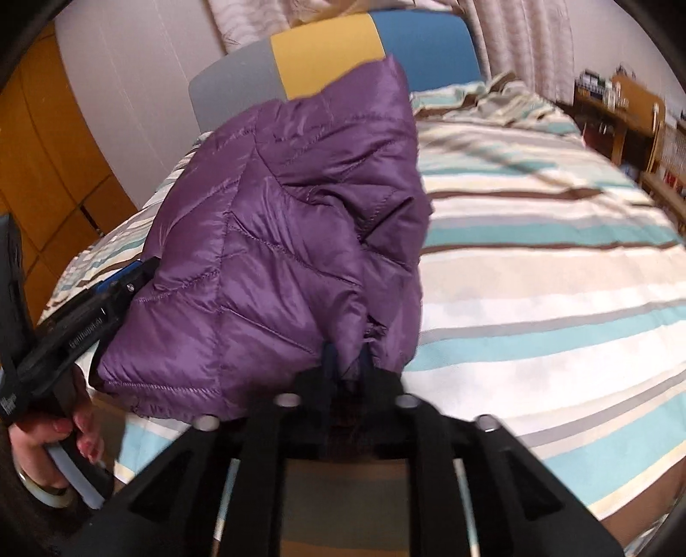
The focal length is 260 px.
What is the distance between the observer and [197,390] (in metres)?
0.107

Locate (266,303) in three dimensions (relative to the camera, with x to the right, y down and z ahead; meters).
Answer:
(-0.035, 0.008, 0.117)

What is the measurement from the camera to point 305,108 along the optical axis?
15.5 cm

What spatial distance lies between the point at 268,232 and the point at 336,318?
0.185ft

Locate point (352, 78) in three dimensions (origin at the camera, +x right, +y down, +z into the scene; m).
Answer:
(0.007, -0.143, 0.141)

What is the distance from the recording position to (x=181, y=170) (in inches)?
26.10

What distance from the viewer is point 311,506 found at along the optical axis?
0.347ft

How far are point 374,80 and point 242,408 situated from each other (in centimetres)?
20.1

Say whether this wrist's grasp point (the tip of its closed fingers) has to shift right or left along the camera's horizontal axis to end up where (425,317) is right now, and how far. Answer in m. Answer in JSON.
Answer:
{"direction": "right", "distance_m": 0.057}

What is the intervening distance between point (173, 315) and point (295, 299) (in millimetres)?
63

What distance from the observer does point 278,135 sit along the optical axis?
15.2 cm

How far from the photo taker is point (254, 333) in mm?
114

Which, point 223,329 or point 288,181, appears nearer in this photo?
point 223,329

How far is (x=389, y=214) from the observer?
12.8cm

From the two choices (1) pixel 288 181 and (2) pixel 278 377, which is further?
(1) pixel 288 181

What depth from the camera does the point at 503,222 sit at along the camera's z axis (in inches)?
8.67

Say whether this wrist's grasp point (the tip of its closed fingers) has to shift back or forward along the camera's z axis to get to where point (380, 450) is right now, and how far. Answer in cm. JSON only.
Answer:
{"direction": "back", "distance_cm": 6.5}

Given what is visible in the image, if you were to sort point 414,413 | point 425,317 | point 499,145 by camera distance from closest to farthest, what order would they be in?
point 414,413 < point 425,317 < point 499,145

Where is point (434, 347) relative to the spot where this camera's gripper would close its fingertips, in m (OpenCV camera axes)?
(0.059, 0.004, 0.033)

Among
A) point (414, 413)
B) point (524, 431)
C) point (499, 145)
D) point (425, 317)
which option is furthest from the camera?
point (499, 145)

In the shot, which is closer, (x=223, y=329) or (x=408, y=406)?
(x=408, y=406)

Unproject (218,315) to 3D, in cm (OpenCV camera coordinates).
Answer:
(-5.9, 1.4, 11.5)

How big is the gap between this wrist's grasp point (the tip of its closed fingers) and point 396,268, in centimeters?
5.3

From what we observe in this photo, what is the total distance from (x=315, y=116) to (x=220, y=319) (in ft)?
0.447

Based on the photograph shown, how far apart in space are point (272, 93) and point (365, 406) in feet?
3.388

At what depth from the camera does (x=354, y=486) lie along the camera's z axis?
112 millimetres

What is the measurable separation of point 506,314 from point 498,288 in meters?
0.024
